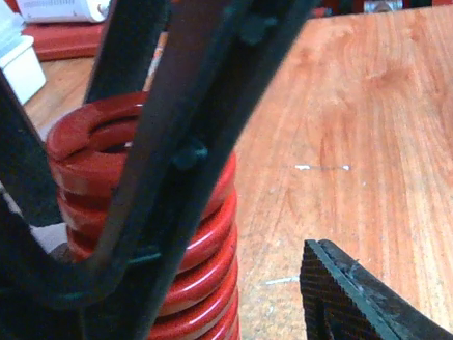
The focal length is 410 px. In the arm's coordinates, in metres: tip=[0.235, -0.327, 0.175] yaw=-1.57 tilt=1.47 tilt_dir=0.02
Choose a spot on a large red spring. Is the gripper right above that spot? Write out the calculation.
Large red spring: pixel (196, 327)
Spot straight below the gripper: (193, 259)
Gap right in the image ≈ 0.003 m
Gap up in the image ≈ -0.024 m
Image right, in the arm's axes = (cos(yaw), sin(yaw)) = (cos(-1.57), sin(-1.57)) = (0.001, -1.000)
Image up, in the arm's axes = (-sin(yaw), cos(yaw)) = (1.000, 0.001)
Move = gap right × image right + gap up × image up = 0.003 × (0.001, -1.000) + (-0.024) × (1.000, 0.001) = (-0.024, -0.003) m
New position = tip + move = (0.235, -0.327) + (-0.024, -0.003) = (0.211, -0.330) m
Length of the move = √((-0.024)² + (-0.003)²) = 0.024 m
Lined up (within 0.02 m)? 0.024 ≥ 0.02, so no
